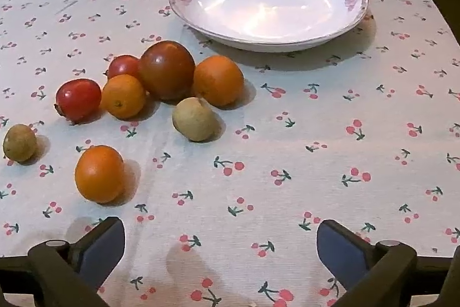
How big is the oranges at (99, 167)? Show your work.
True span ≈ 3.4 cm
Endpoints: (99, 145), (99, 203)
Span in the image = 203 - 145 = 58 px
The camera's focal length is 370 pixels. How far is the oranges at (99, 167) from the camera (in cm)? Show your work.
Depth = focal length × true span / span in the image = 370 × 3.4 / 58 = 21.7 cm
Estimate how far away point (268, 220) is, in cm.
20.6
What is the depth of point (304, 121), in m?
0.25
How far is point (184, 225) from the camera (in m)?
0.21
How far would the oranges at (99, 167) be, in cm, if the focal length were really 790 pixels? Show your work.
Depth = focal length × true span / span in the image = 790 × 3.4 / 58 = 46.3 cm
